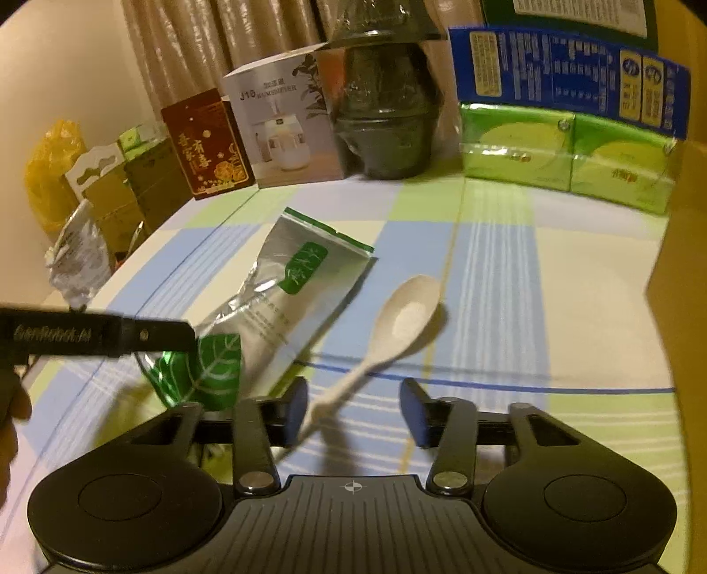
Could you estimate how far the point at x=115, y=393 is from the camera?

0.22 m

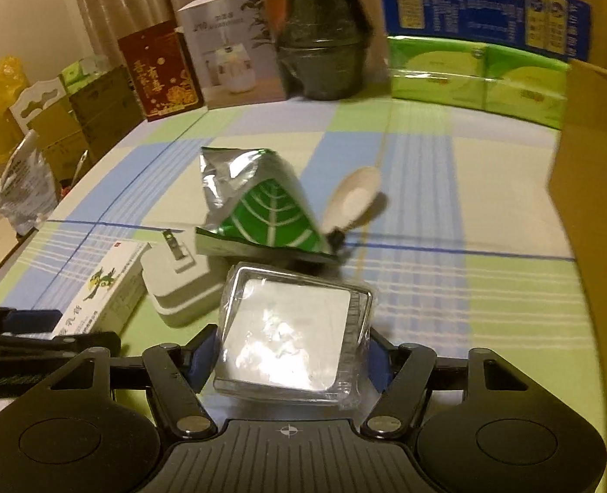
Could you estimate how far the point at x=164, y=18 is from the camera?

1.13 m

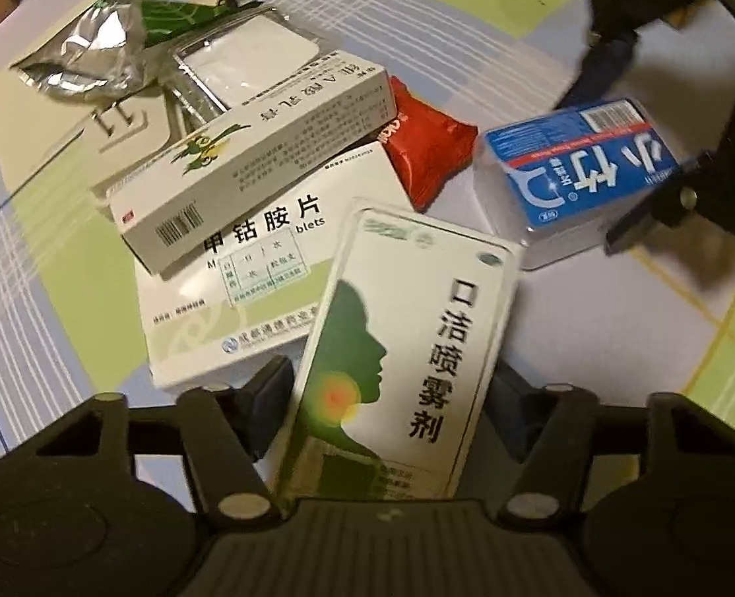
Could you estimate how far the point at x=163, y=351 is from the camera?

0.18 m

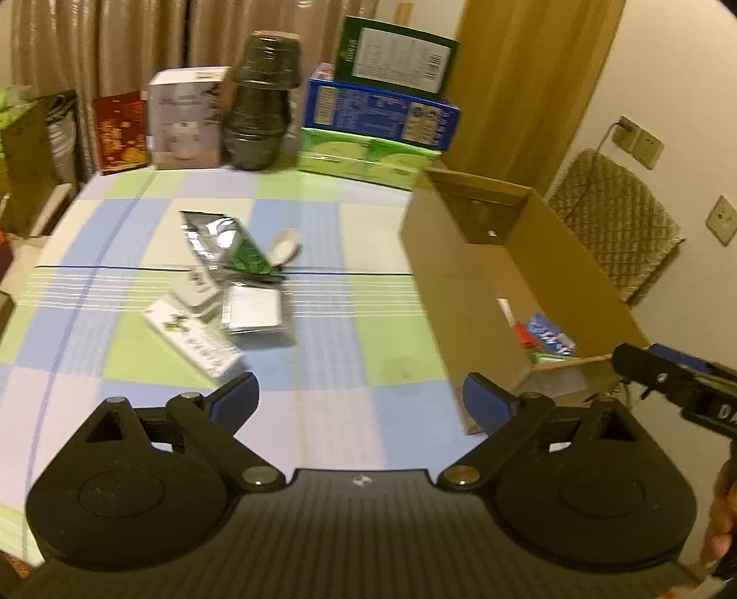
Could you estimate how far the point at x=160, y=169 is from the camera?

0.55 m

